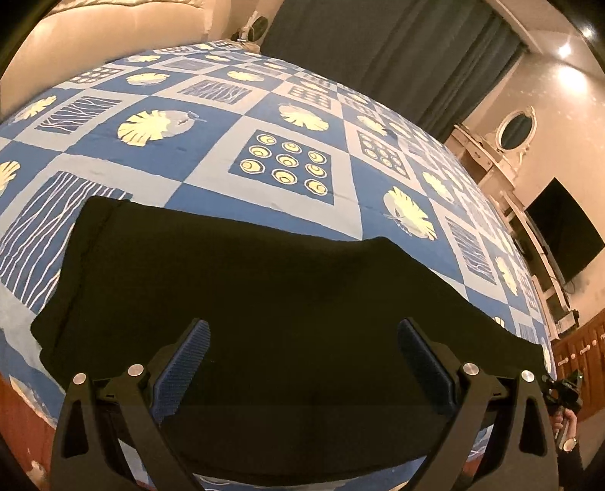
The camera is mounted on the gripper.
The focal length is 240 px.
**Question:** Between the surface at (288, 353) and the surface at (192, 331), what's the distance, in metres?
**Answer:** Just about 0.080 m.

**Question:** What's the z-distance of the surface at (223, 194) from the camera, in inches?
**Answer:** Roughly 9.8 in.

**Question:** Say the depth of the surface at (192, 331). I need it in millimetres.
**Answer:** Looks like 94 mm.

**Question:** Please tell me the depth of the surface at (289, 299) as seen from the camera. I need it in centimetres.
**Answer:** I'd say 17.7 cm.

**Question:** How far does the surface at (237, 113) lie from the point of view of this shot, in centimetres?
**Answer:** Maybe 39.8 cm.

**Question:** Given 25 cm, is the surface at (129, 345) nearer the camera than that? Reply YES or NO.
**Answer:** YES

